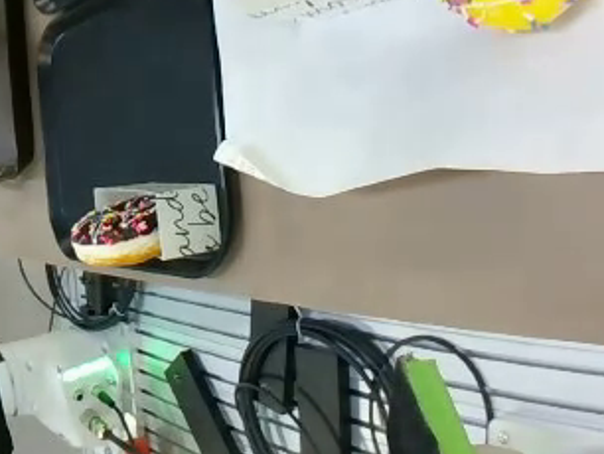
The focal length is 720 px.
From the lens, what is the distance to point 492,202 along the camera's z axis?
386 mm

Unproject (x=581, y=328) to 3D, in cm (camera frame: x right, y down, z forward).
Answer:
(14.6, 5.3, 35.5)

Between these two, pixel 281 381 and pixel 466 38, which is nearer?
pixel 466 38

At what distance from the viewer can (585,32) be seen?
320mm

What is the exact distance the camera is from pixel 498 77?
1.186 feet

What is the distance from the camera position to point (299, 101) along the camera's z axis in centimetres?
45.7

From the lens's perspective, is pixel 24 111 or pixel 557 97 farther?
pixel 24 111

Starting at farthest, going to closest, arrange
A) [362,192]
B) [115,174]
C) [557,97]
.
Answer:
[115,174] > [362,192] > [557,97]

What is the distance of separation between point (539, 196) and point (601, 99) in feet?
0.208

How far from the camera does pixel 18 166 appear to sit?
747 millimetres

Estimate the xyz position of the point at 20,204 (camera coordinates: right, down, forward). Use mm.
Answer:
(-322, -24, 784)

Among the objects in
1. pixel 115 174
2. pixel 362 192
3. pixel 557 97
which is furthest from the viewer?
pixel 115 174

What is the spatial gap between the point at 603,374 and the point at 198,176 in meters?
0.322

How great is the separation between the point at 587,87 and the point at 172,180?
340 mm

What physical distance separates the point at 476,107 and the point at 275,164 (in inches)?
6.00

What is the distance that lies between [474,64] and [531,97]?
0.126 feet

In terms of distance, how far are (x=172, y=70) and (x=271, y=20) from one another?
115mm

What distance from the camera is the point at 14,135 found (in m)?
0.732

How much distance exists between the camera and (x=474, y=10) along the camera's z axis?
344 mm

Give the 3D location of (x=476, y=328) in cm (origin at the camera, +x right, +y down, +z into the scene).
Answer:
(10.1, 5.8, 40.2)

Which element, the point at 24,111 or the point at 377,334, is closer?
the point at 377,334

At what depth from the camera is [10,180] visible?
80.2 cm

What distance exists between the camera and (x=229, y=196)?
0.535m
